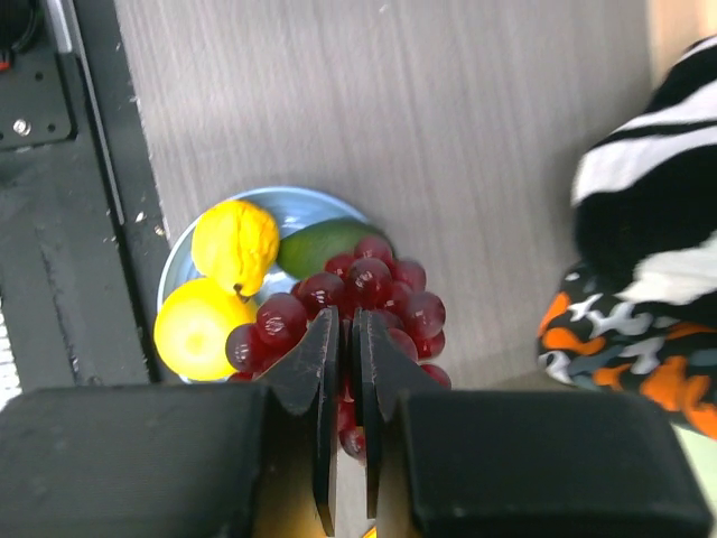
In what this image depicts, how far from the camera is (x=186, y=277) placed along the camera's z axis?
14.23 inches

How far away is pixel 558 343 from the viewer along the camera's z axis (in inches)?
15.21

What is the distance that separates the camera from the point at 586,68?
1.269 feet

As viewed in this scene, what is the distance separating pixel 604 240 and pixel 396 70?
0.713 ft

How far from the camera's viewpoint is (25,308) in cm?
36.3

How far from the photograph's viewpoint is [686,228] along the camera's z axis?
238 mm

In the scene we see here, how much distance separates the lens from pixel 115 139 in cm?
36.6

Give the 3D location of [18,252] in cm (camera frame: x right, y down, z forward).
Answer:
(-28.3, -1.3, 35.9)

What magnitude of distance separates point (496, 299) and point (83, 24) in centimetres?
42.1

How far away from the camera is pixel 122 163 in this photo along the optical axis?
1.210 feet

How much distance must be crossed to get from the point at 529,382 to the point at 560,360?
4.7 cm

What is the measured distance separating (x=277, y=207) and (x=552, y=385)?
0.963ft

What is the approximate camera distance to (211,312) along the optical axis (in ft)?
1.004

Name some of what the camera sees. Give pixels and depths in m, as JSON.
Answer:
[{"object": "lemon", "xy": [233, 246], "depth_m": 0.304}, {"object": "avocado", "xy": [326, 240], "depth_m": 0.325}, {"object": "orange", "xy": [199, 325], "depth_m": 0.304}]

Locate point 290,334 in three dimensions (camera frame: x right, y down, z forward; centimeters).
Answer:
(-2.5, 2.3, 15.5)

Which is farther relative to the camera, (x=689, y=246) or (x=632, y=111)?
(x=632, y=111)
